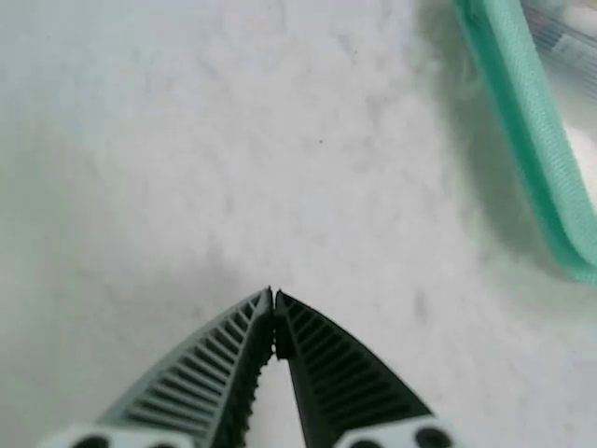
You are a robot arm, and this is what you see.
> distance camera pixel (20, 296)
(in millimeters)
Around 170 mm.
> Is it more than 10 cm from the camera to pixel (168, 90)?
yes
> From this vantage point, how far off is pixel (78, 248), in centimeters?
17.5 cm or so.
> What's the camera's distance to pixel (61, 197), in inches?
7.1 in, roughly.
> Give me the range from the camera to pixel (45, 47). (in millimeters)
I'd say 192 mm.
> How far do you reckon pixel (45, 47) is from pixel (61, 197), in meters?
About 0.072 m, straight-line.
